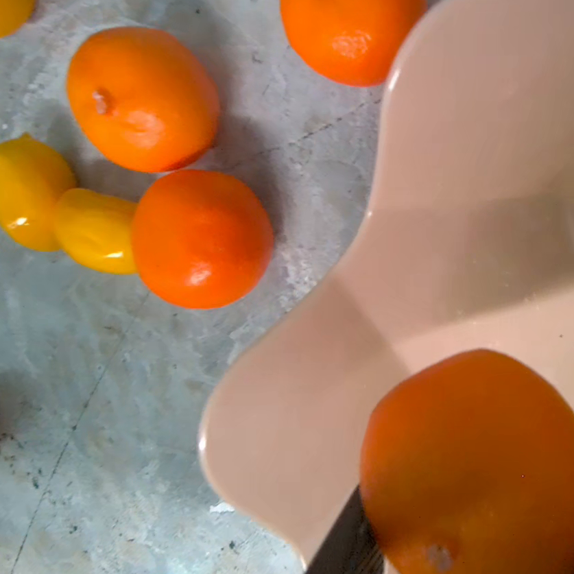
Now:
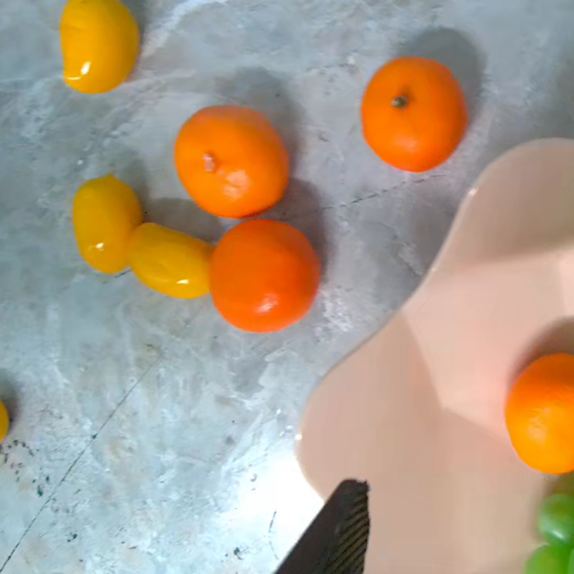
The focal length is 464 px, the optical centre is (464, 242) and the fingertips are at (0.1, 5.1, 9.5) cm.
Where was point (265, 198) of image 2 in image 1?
[189, 143]
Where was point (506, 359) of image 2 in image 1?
[501, 323]
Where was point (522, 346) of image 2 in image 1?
[523, 305]
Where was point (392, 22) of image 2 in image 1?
out of view
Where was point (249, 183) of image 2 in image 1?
[159, 125]
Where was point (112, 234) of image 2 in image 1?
[32, 206]
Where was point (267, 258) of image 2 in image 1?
[187, 217]
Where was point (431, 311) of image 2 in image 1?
[376, 272]
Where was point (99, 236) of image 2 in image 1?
[19, 210]
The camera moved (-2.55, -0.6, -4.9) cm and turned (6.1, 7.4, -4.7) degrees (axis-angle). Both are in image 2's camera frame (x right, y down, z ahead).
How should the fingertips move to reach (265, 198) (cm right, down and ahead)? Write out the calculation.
In image 1: (189, 143)
Lens distortion: small
Without the rotation = (189, 143) rotated by (-6.1, -7.4, 4.7) degrees = (116, 161)
Parallax in x = 116 - 265 = -149 px
Pixels from centre = 116 - 464 = -348 px
Depth = (focal length * move right - pixels from centre * move ahead) / parallax = (464 * (-2.55) - (-348) * (-4.9)) / (-149) = (-1183.2 - 1705.2) / (-149) = -2888.4 / (-149) = 19.4 cm
Right of the camera ≈ -8.4 cm
Down from the camera ≈ -1.7 cm
Offset = (right, down, depth) - fingertips = (-8.4, -1.7, 19.4) - (0.1, 5.1, 9.5) = (-8.5, -6.8, 9.9) cm
Would closing now pinch that exact spot? no
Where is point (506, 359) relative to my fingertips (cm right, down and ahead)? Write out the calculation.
In image 1: (501, 323)
Lens distortion: small
Without the rotation = (501, 323) rotated by (-6.1, -7.4, 4.7) degrees = (432, 375)
Parallax in x = 432 - 506 = -74 px
Pixels from centre = 432 - 464 = -32 px
Depth = (focal length * move right - pixels from centre * move ahead) / parallax = (464 * (-2.55) - (-32) * (-4.9)) / (-74) = (-1183.2 - 156.8) / (-74) = -1340 / (-74) = 18.1 cm
Right of the camera ≈ 1.6 cm
Down from the camera ≈ 4.2 cm
Offset = (right, down, depth) - fingertips = (1.6, 4.2, 18.1) - (0.1, 5.1, 9.5) = (1.5, -0.9, 8.6) cm
Would closing now pinch that exact spot? no
